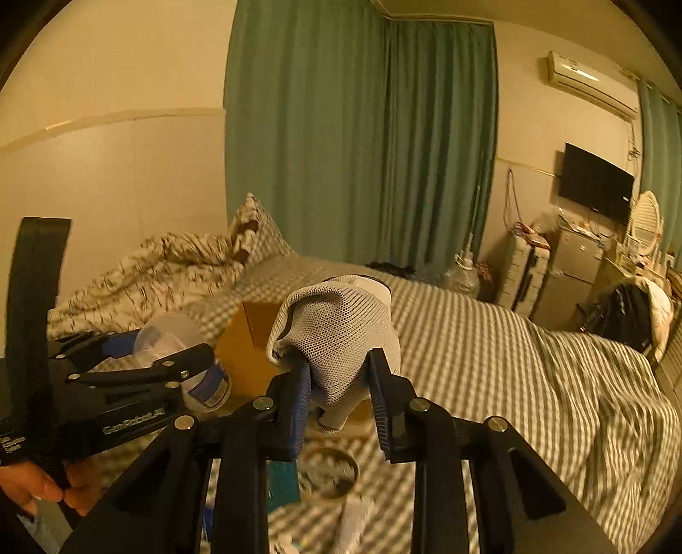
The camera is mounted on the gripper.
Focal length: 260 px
Length of the straight line joining the spot at (166, 192) and the box seen at (251, 341)?
It's about 0.534 m.
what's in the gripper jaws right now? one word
Cloth
Can you tell how far the box seen at (251, 341) is from the camera?
About 0.459 m.
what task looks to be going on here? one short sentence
Someone is using a hand-held gripper to pick up items from a bed.
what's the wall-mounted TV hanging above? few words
a small fridge
